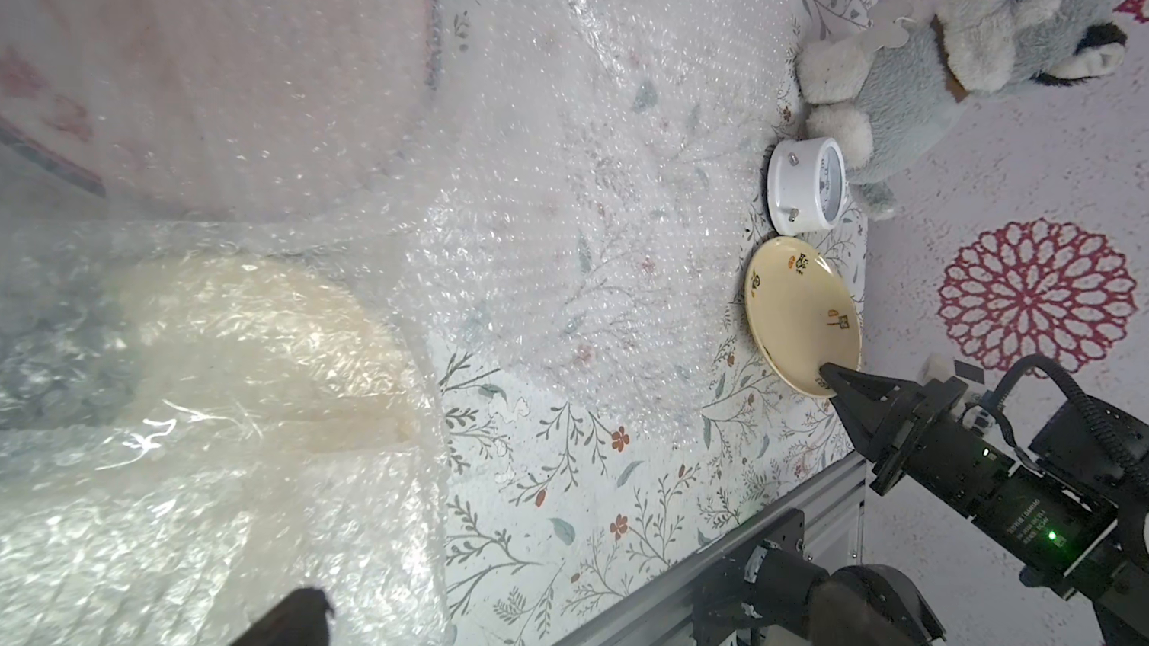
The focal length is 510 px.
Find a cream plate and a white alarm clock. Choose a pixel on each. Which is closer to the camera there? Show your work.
Cream plate: pixel (803, 317), depth ≈ 52.9 cm
White alarm clock: pixel (808, 167), depth ≈ 46.1 cm
Compare the depths: 46.1 < 52.9
Closer to the camera: white alarm clock
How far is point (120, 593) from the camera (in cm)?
16.6
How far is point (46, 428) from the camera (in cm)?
16.7
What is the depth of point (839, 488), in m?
0.653
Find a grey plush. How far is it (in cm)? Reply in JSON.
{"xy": [1026, 6], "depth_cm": 36.3}
